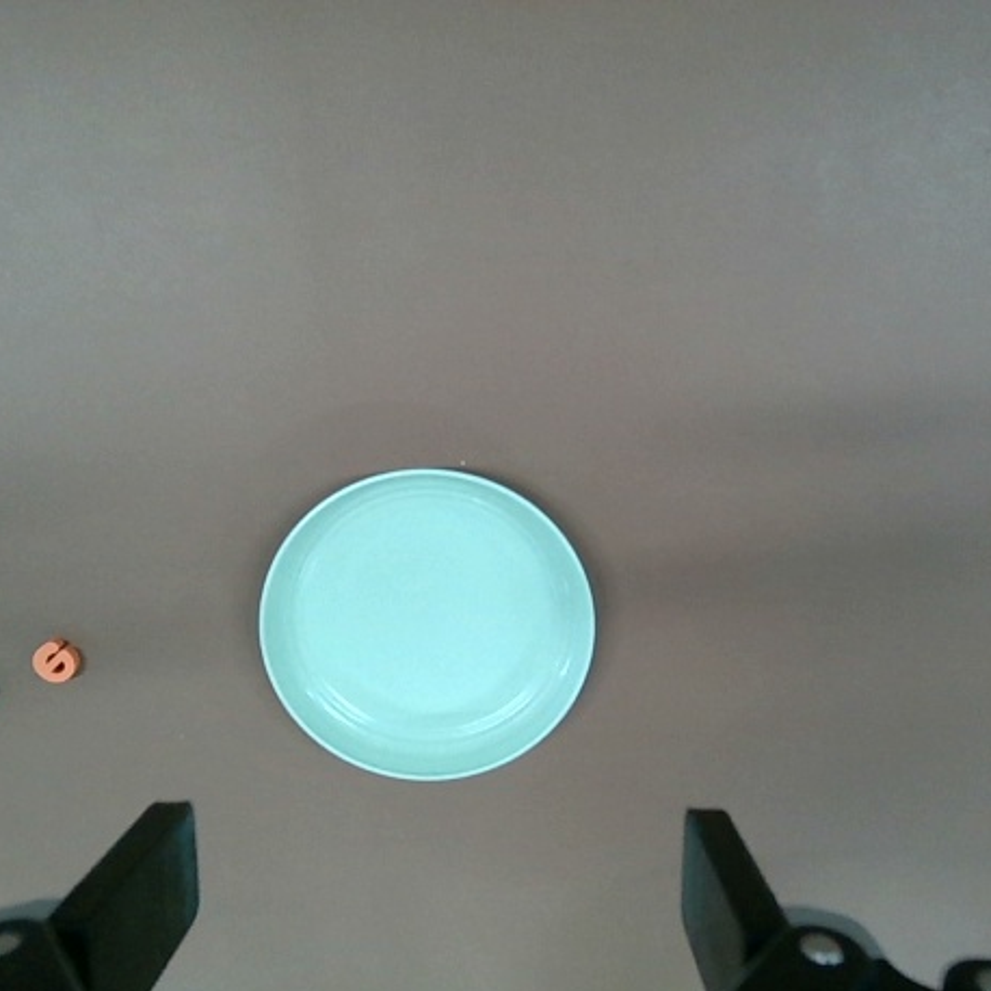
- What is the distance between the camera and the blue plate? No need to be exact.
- approximately 20 inches
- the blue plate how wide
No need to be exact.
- approximately 8 inches
